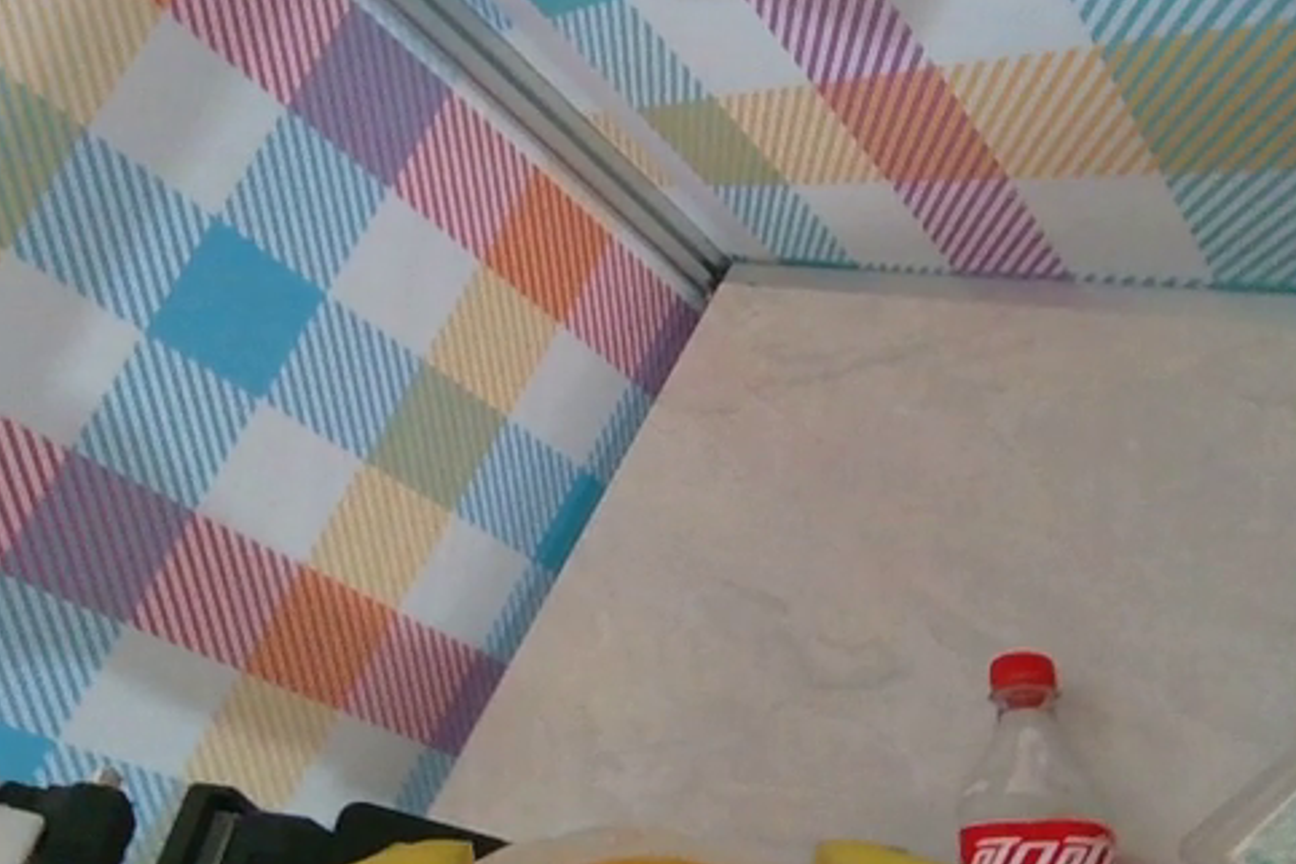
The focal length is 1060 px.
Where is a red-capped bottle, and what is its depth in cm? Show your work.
Location: (1034, 835)
Edges: (959, 807), (1092, 789)
Apparent size = √((1092 − 959)² + (807 − 789)²) = 134 px
Real size ≈ 5.6 cm
Distance = focal length × real size / apparent size = 1060 × 5.6 / 134 = 44.3 cm
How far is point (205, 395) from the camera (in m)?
0.70
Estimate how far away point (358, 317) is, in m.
0.75
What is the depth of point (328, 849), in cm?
22.4
